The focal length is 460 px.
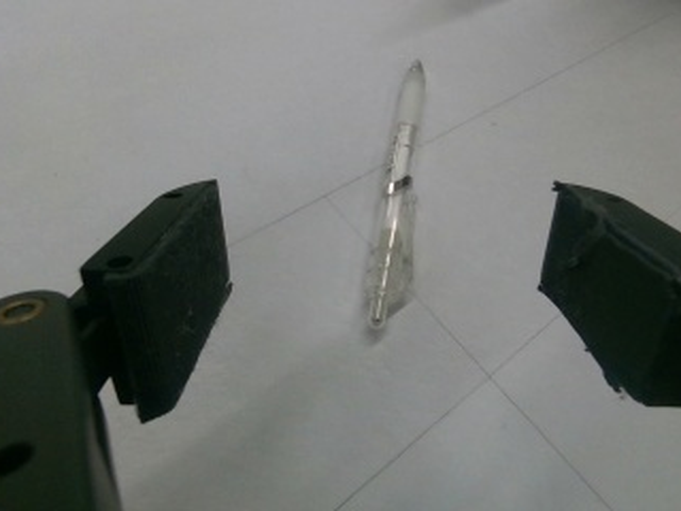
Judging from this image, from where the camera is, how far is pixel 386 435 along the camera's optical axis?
139mm

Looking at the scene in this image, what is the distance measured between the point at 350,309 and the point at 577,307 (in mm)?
82

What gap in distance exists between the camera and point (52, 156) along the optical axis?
0.192m

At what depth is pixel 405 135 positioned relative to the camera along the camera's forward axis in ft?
0.694

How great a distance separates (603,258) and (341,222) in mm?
109

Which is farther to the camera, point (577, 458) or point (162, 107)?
point (162, 107)

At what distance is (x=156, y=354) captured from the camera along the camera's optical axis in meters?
0.078

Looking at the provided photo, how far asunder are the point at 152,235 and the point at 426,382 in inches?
3.95

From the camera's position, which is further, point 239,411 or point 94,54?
point 94,54

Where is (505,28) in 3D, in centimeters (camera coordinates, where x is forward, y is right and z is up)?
(26.6, 9.7, 13.3)

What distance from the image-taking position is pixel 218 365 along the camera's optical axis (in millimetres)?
148

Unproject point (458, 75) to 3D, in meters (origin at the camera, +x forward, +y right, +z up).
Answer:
(0.239, 0.062, 0.094)

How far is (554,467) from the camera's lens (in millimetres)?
137

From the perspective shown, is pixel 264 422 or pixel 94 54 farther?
pixel 94 54

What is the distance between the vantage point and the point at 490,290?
0.556 feet

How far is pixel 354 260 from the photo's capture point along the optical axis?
173 millimetres

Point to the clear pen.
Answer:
(396, 201)

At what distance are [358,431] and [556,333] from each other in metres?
0.079
